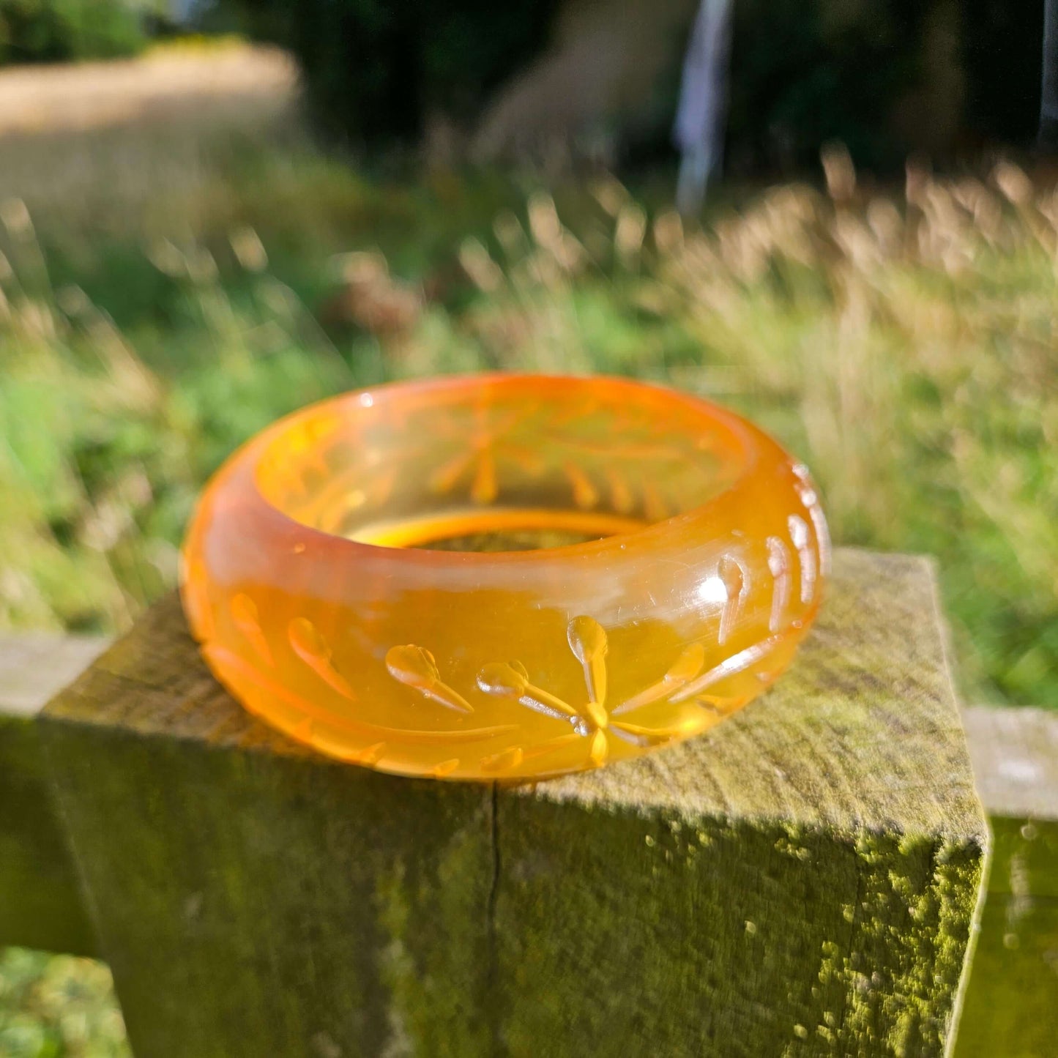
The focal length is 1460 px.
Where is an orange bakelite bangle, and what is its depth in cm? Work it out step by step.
Pixel: (509, 619)
Edges: (181, 587), (826, 556)
Span in pixels = sqrt((826 - 181)^2 + (587 - 556)^2) = 646 px
True span: about 8.6 cm
Depth = focal length * true span / span in pixels = 1460 * 8.6 / 646 = 19.4 cm
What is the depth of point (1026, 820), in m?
0.212
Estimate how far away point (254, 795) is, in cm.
20.2
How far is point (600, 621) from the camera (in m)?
0.185
